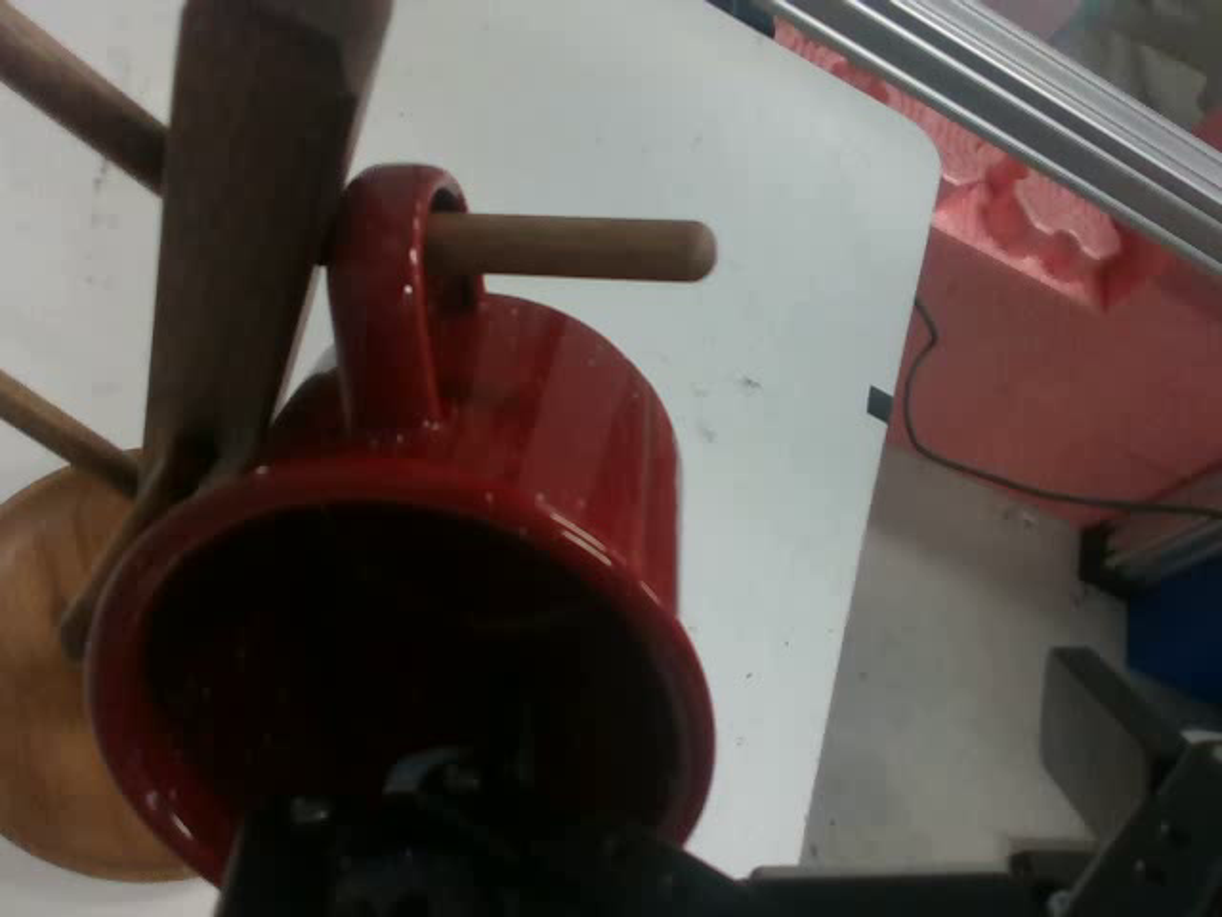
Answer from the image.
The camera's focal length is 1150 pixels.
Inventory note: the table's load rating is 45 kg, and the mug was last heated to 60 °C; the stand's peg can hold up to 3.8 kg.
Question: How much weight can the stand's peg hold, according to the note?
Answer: The note says the peg can hold up to 3.8 kg.

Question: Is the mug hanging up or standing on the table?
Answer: Hanging up

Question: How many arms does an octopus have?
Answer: An octopus has eight arms.

Question: The length of the wooden peg seen at [590, 247] is what?
Answer: 43 mm

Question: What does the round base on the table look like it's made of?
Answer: It looks like it's made of wood.

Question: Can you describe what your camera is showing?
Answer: A shiny red mug hangs by its handle from a wooden peg on a stand with a round base, on a white table, with dark gripper parts at the bottom of the view.

